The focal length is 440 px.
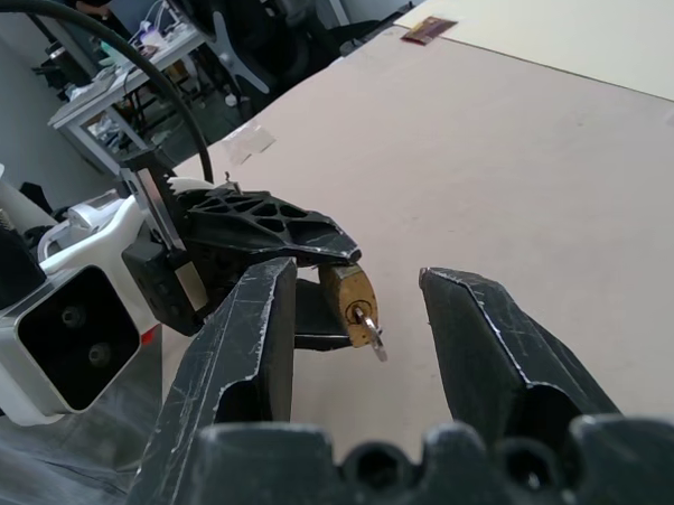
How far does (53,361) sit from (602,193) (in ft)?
0.917

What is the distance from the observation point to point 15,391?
0.437ft

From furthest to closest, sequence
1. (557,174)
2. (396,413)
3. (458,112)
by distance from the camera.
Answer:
(458,112)
(557,174)
(396,413)

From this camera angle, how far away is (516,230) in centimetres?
26.8

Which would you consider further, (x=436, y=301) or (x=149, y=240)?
(x=149, y=240)

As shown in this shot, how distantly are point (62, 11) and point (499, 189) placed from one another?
25.4 cm

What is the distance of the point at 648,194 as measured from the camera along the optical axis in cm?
24.5

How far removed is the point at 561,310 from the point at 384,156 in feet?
0.728

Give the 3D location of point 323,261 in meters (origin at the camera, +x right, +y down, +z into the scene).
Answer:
(-0.004, 0.002, 0.127)

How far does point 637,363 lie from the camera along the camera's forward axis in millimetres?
190

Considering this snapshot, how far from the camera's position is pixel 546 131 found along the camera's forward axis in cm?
31.9

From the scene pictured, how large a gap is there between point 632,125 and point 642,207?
0.078m

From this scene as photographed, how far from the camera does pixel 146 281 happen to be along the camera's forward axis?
0.521ft

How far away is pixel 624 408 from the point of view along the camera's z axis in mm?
181

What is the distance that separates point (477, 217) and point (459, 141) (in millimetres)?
97

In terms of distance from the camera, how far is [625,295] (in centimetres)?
21.2

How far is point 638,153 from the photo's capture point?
26.9cm

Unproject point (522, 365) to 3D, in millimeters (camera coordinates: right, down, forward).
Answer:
(27, 16, 65)

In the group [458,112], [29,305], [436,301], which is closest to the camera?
[436,301]

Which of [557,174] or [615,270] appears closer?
[615,270]

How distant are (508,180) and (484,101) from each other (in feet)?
0.389

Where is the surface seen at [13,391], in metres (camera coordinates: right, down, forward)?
(-0.099, 0.043, 0.133)

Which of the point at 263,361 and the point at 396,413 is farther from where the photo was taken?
the point at 396,413
